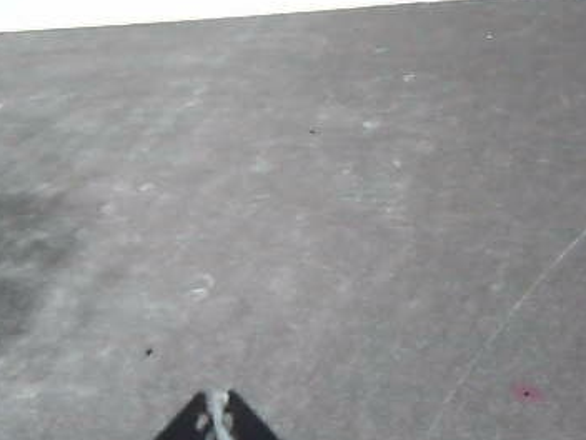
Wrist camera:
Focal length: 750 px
**Question:** How far does the spot at (158, 202) lie from the point of view of this shot in inches?
**Answer:** Close to 17.9 inches.

**Question:** How far does the spot at (412, 234) lie from the point of view of this shot in inches?
**Answer:** Close to 15.5 inches.

**Question:** How far does the spot at (418, 50) lie from the point of view of this shot in inches?
**Answer:** Close to 24.7 inches.

**Question:** How far does the spot at (32, 304) lie from the point of view of this shot in inches?
**Answer:** Close to 14.7 inches.

**Question:** How far does the spot at (350, 149) lie from the point of view of this shot in inches?
**Answer:** Close to 19.2 inches.

